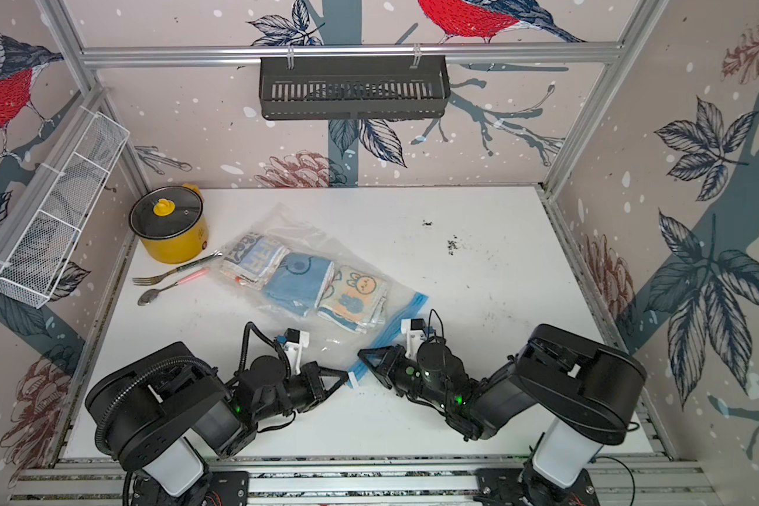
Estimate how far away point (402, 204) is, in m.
1.225
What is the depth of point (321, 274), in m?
1.005
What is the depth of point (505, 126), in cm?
113.3
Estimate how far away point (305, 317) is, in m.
0.958
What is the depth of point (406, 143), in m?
1.170
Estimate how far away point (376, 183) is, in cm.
126.5
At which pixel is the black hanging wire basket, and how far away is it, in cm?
(293, 88), 95.0 cm
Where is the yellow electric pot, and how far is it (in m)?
(169, 221), 1.090 m
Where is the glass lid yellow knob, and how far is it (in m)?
(158, 212), 1.004 m
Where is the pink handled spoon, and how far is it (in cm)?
(148, 296), 101.4 cm
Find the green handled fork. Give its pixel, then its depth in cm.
(137, 279), 103.4 cm
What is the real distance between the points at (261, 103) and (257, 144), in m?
0.282
